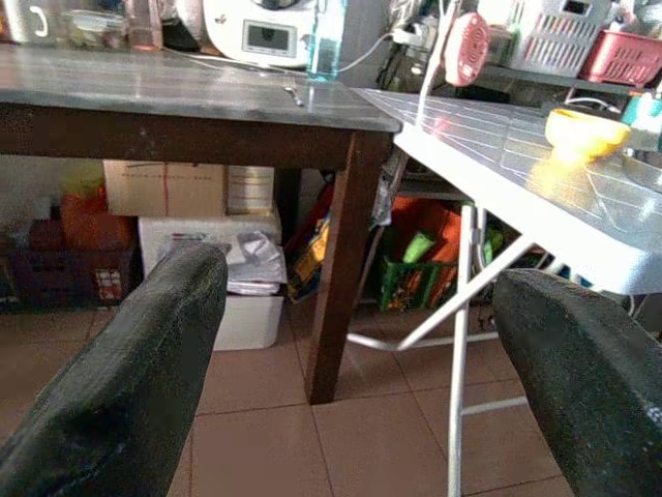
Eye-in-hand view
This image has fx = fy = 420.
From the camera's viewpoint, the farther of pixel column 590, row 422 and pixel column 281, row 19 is pixel column 281, row 19.
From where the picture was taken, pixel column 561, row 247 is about 15.5 in away.
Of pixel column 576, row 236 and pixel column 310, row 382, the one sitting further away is pixel column 310, row 382.
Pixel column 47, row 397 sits 2.2 in from the camera.
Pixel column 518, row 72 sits 40.9 in from the camera.
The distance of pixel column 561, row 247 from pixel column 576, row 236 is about 0.7 in.
